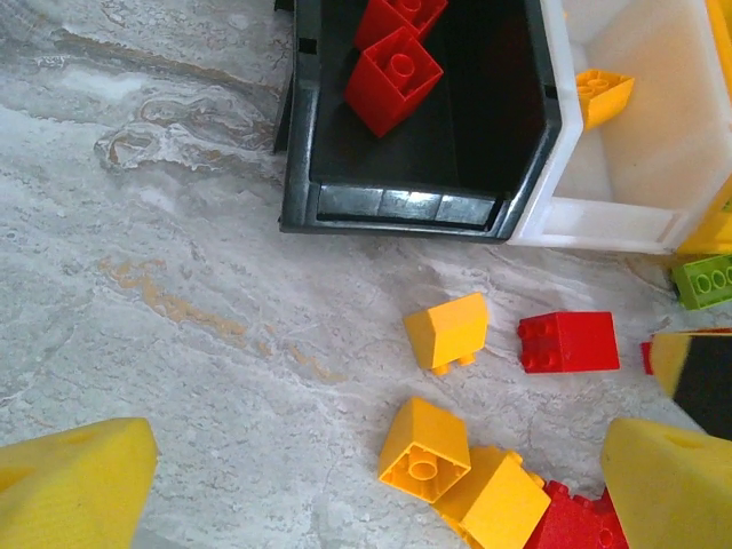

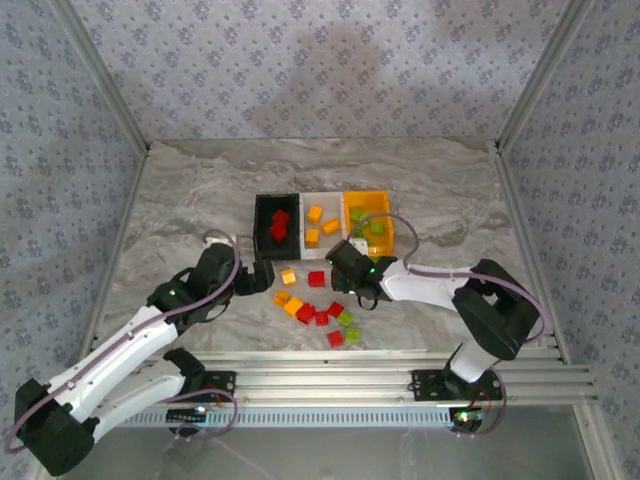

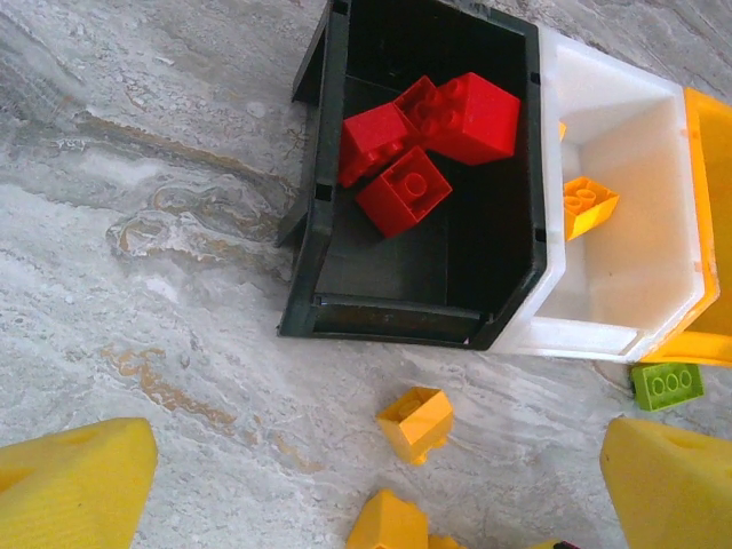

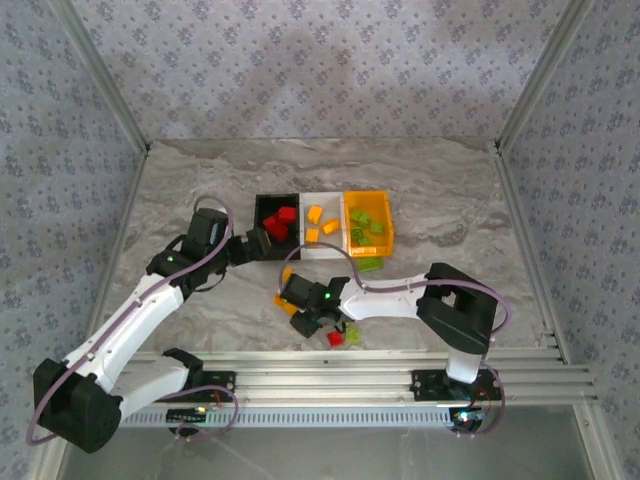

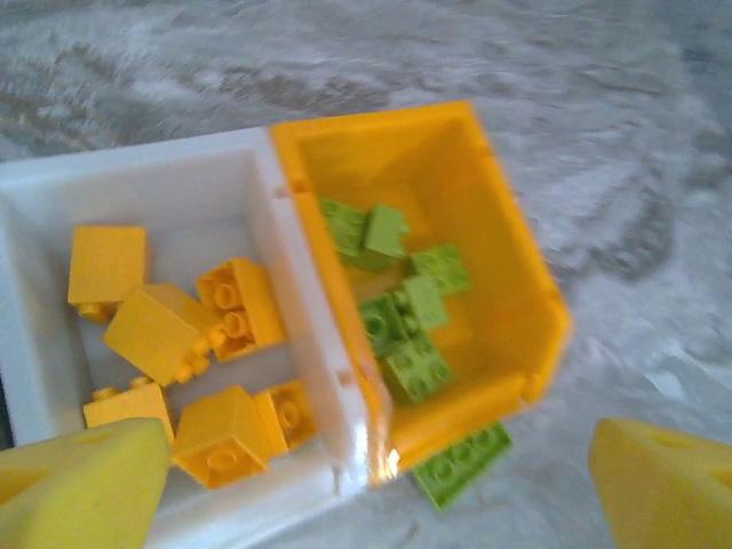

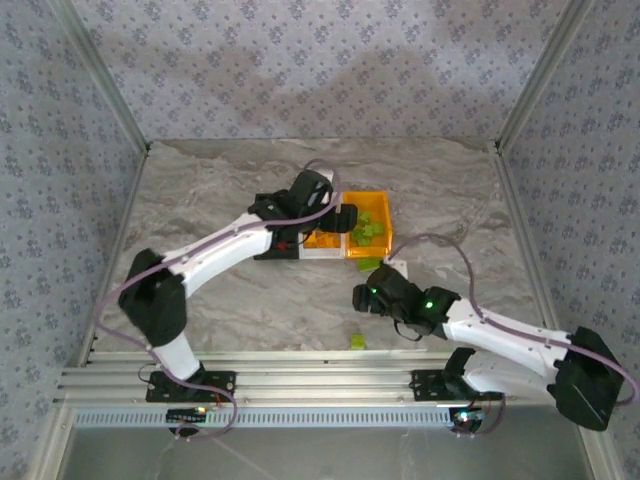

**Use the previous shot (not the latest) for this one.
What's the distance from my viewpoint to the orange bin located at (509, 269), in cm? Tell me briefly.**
Looks like 25.7cm.

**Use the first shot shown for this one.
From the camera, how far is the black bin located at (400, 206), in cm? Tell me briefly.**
21.3cm or so.

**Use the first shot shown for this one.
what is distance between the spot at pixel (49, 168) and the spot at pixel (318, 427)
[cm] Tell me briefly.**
They're about 17.2cm apart.

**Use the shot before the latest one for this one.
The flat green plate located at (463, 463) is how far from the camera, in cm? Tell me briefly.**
Depth: 26.4cm.

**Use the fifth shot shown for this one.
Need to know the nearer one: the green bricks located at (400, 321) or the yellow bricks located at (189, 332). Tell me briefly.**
That would be the yellow bricks.

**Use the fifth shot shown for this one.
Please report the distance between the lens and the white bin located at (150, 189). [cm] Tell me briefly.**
Close to 21.0cm.

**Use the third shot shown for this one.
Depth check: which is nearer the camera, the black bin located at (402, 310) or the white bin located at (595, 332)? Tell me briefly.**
The black bin sits closer.

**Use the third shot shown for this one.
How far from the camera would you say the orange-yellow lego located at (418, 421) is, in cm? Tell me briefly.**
Its depth is about 23.3cm.

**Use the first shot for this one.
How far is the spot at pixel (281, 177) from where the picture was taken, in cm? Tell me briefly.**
Its depth is about 23.8cm.

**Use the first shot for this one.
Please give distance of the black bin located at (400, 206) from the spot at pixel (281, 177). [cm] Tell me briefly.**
6.9cm or so.

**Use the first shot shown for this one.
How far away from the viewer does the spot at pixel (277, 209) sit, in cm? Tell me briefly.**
It's about 23.3cm away.

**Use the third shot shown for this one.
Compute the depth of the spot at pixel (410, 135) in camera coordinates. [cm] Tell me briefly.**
The camera is 24.2cm from the spot at pixel (410, 135).

